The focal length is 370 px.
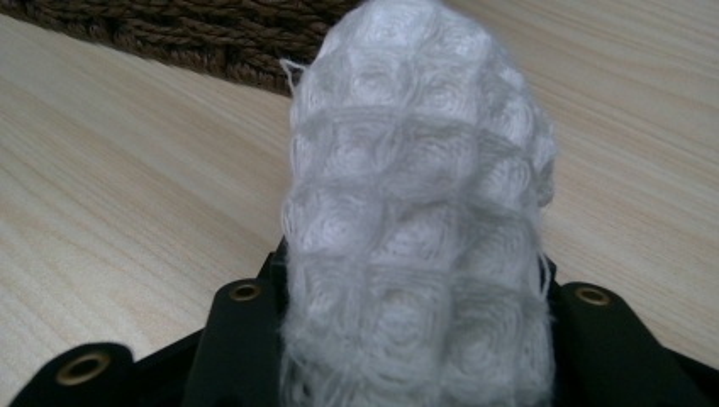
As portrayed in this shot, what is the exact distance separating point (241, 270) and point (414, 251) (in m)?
0.075

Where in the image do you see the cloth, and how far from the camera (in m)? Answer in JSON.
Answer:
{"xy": [416, 194], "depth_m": 0.065}

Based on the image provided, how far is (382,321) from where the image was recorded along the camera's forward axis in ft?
0.193

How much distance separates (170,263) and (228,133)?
0.172 ft

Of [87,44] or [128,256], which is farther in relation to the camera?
[87,44]

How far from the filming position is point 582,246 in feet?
0.417

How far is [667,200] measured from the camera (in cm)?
13.6

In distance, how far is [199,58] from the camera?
0.146 meters

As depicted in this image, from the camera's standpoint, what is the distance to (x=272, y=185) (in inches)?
5.19

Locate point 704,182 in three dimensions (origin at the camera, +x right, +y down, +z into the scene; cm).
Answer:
(13.2, -0.8, 14.0)

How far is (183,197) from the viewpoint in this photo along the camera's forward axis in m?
0.129

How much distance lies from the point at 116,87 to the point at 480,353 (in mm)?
164

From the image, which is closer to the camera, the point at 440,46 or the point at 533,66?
the point at 440,46

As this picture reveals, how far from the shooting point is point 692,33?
0.574 feet

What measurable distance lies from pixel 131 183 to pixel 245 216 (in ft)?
0.142

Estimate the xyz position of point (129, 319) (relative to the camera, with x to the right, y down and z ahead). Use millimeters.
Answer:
(-69, 35, 111)

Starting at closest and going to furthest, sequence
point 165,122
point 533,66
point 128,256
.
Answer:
point 128,256 → point 165,122 → point 533,66

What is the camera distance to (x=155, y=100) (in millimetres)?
146
